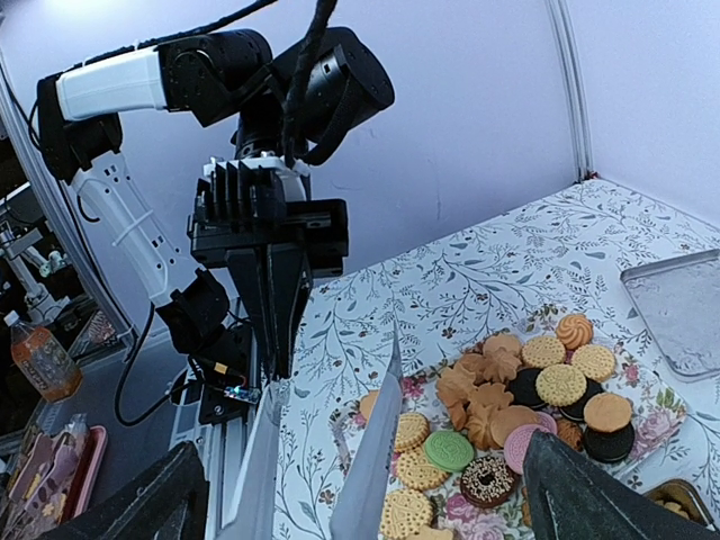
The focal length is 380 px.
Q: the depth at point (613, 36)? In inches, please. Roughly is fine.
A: Somewhere near 19 inches.
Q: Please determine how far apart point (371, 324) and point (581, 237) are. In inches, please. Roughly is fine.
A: approx 14 inches
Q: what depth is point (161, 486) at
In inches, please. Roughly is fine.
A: Roughly 3 inches.
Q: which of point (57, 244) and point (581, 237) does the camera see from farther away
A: It would be point (57, 244).
